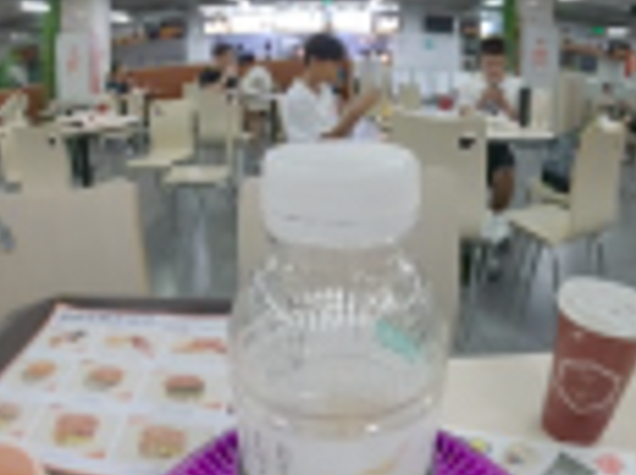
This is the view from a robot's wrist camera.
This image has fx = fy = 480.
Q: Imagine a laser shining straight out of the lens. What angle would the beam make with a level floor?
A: Roughly 21°.
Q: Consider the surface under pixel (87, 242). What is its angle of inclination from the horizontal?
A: Roughly 77°.
